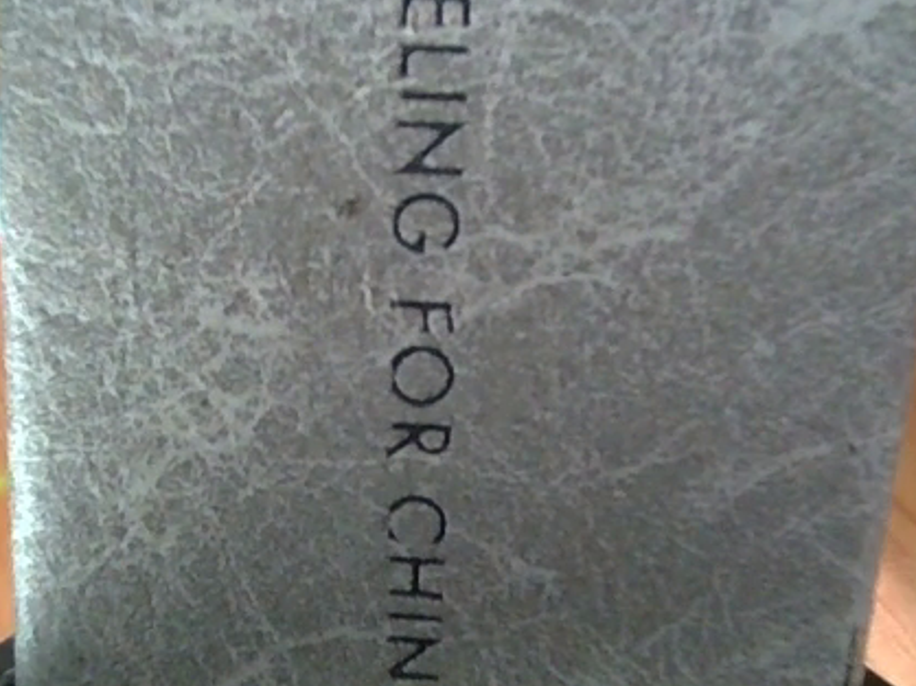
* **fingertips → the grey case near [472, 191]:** 2 inches.
